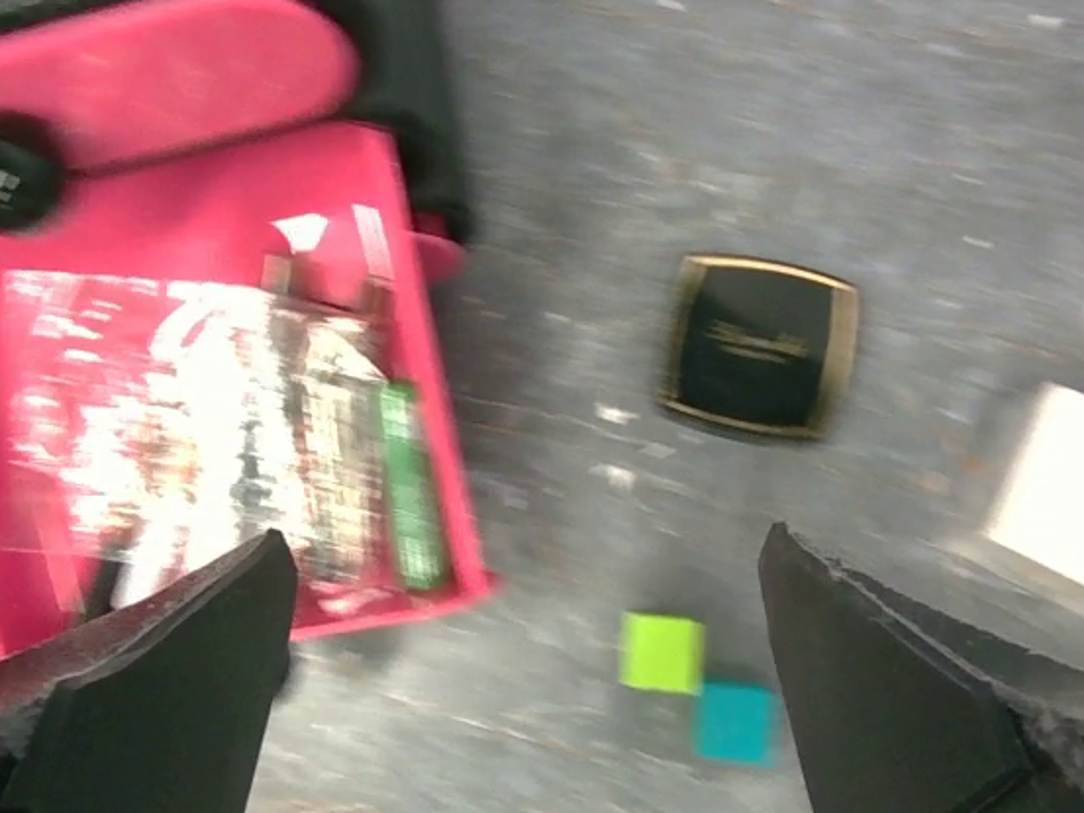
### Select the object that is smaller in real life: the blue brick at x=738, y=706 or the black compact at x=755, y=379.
blue brick

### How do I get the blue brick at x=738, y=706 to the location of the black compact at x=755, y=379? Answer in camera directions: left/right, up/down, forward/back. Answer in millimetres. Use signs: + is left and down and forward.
-11, -114, 22

